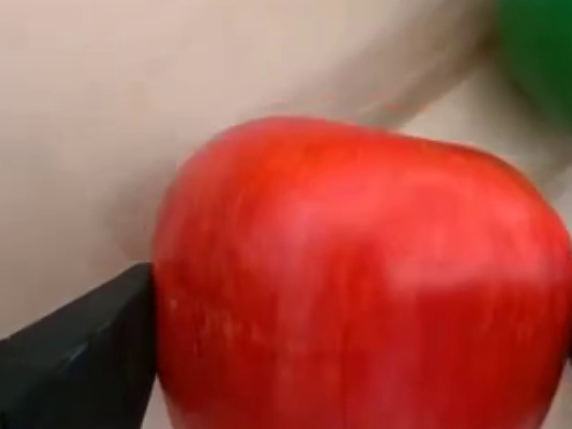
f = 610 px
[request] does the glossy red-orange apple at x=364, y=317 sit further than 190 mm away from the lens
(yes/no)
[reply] no
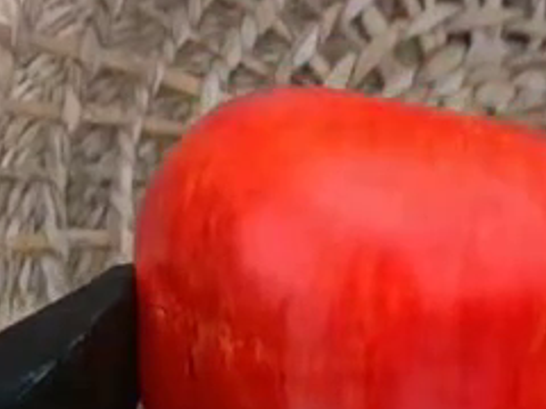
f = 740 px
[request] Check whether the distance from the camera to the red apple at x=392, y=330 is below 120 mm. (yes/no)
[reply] yes
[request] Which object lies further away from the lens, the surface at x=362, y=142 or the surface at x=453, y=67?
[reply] It's the surface at x=453, y=67.
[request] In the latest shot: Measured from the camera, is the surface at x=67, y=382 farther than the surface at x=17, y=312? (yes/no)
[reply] no
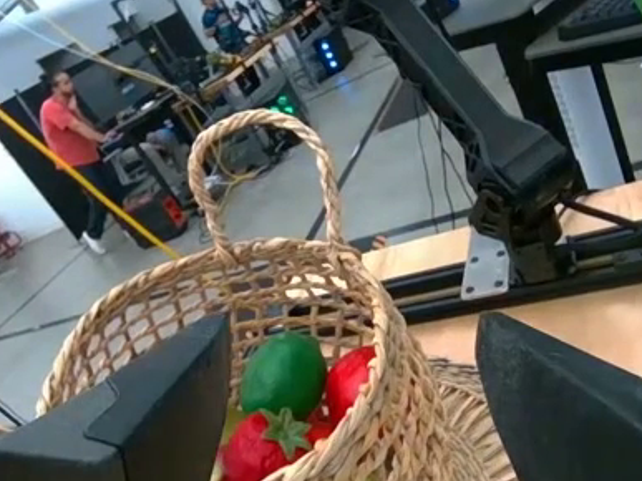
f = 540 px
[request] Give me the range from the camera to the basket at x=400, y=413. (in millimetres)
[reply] Looks like 291 mm.
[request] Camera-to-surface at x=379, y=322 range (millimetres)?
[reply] Roughly 318 mm.
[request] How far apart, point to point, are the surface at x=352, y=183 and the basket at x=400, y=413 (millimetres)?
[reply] Straight line: 3144 mm.
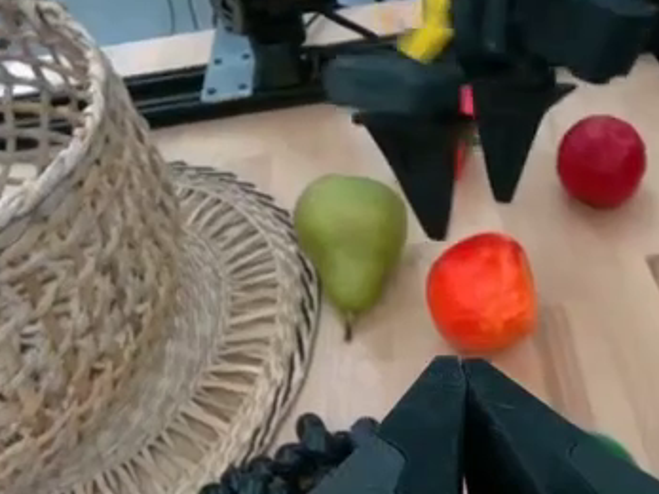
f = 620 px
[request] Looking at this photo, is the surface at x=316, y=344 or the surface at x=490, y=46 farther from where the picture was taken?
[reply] The surface at x=316, y=344 is further away.
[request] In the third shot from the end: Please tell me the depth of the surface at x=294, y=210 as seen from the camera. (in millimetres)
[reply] Maybe 86 mm.
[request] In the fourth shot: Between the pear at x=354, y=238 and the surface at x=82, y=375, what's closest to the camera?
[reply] That's the surface at x=82, y=375.
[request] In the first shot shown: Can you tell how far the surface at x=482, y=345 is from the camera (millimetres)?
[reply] The depth is 82 mm.
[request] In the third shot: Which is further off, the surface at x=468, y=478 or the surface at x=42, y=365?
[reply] That would be the surface at x=42, y=365.
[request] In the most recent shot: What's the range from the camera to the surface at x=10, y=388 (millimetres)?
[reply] Approximately 300 mm.
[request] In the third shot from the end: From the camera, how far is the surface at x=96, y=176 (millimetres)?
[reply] The camera is 243 mm from the surface at x=96, y=176.
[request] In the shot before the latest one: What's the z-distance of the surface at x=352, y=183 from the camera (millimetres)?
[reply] 3399 mm or so.
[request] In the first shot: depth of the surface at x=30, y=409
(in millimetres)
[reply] About 65 mm from the camera.
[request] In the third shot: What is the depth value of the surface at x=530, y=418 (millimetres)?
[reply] It's 85 mm away.
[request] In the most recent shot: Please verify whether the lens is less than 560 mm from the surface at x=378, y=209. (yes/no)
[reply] yes
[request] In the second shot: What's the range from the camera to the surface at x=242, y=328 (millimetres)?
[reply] 85 mm from the camera.
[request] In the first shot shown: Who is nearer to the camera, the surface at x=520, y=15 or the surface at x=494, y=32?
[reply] the surface at x=520, y=15
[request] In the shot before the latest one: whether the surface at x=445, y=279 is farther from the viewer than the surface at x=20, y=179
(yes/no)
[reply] no
